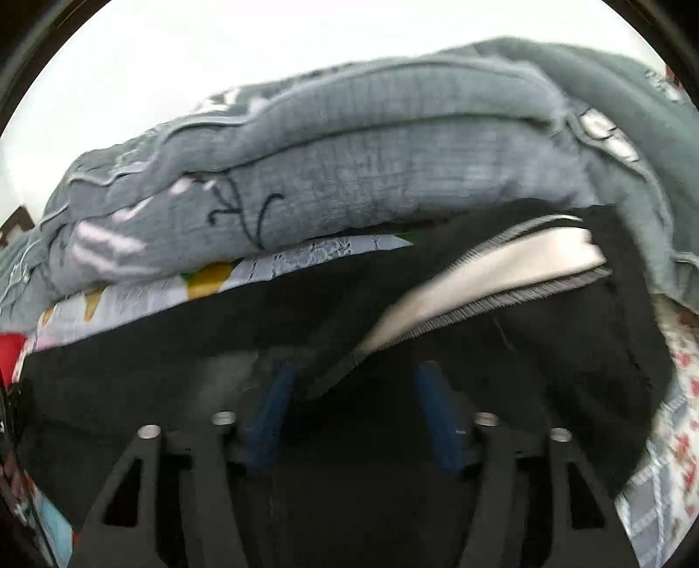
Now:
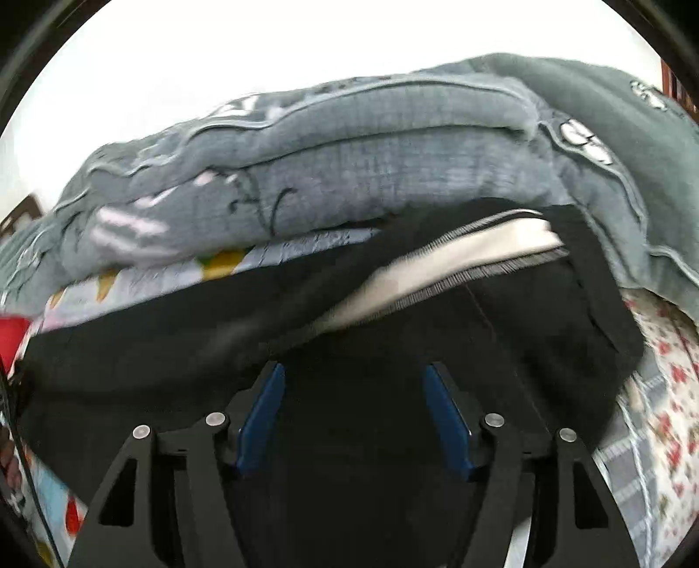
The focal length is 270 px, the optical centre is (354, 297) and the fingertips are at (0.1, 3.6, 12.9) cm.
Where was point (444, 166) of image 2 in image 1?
[460, 163]
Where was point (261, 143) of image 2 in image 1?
[241, 142]
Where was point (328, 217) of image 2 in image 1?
[324, 225]
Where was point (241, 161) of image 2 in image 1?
[220, 164]
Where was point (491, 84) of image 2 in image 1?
[511, 68]
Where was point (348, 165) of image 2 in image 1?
[346, 164]
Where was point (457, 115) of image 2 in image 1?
[475, 101]
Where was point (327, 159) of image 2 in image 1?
[319, 157]
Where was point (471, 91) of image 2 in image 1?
[489, 75]
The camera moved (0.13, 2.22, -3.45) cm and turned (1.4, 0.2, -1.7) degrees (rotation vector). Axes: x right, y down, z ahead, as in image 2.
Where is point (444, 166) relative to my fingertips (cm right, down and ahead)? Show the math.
Same point in image 1: (460, 163)
Lens distortion: too large to triangulate
Depth by eye ≈ 19.8 cm
Right of the camera ≈ 7.5 cm
Down from the camera ≈ -11.0 cm
Offset = (right, down, depth) − fingertips = (7.5, -11.0, 19.8) − (0.1, 3.6, 12.9) = (7.4, -14.6, 6.9) cm
Between the fingers? no
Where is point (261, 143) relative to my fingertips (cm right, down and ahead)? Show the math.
Same point in image 1: (241, 142)
Lens distortion: too large to triangulate
Depth by eye ≈ 20.4 cm
Right of the camera ≈ -8.4 cm
Down from the camera ≈ -13.9 cm
Offset = (right, down, depth) − fingertips = (-8.4, -13.9, 20.4) − (0.1, 3.6, 12.9) = (-8.5, -17.5, 7.5) cm
Between the fingers? no
